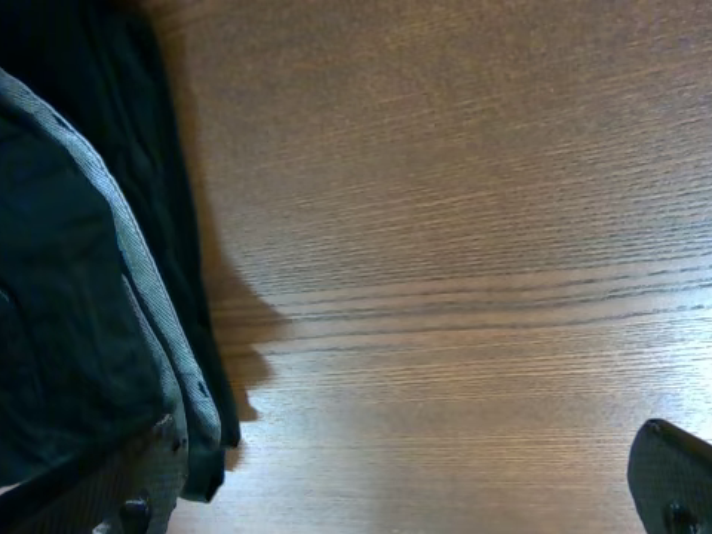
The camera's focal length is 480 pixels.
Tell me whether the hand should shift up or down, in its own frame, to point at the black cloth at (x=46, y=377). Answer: Down.
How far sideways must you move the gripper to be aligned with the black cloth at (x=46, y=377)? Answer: Left: 9.2 inches.
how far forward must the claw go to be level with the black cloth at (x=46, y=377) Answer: 6.9 inches.
